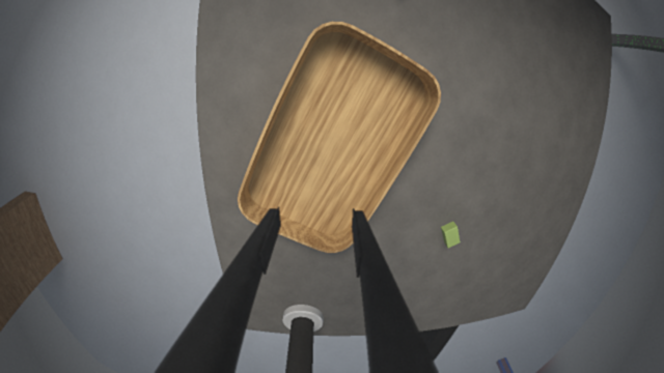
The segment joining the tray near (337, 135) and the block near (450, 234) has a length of twenty-seven centimetres.
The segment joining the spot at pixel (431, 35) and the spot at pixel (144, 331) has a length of two hundred eighty-three centimetres.
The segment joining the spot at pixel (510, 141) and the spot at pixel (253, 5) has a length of forty-seven centimetres.
